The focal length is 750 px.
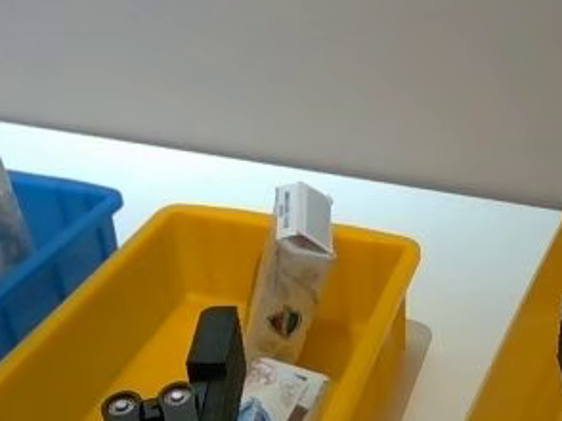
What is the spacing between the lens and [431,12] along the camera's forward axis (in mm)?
592

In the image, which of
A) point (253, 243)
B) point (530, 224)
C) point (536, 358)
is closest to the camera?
point (536, 358)

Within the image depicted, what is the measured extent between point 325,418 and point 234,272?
0.20 metres

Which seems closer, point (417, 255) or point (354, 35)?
point (417, 255)

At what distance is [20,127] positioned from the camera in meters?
0.82

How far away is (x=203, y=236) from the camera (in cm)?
52.8

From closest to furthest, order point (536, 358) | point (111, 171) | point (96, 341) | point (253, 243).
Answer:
point (536, 358) → point (96, 341) → point (253, 243) → point (111, 171)

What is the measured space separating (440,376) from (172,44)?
0.41 metres

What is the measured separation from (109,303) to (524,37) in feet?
1.19

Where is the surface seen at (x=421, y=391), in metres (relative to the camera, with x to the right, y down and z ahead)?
(0.086, 0.111, 0.454)

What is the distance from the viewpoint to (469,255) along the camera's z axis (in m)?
0.57

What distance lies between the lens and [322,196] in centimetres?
45.2

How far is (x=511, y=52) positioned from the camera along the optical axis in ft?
1.91

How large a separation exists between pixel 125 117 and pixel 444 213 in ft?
1.13

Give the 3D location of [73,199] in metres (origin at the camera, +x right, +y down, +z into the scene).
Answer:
(-0.143, -0.007, 0.546)

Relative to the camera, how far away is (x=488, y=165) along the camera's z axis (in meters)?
0.64

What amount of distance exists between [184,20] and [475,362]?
1.332 ft

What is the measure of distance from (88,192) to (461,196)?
30.8 centimetres

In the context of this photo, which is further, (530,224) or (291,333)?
(530,224)

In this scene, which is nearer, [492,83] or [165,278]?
[165,278]

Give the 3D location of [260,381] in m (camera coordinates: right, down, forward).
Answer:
(-0.008, 0.069, 0.306)

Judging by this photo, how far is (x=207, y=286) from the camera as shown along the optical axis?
0.55 metres

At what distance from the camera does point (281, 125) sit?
0.71 meters
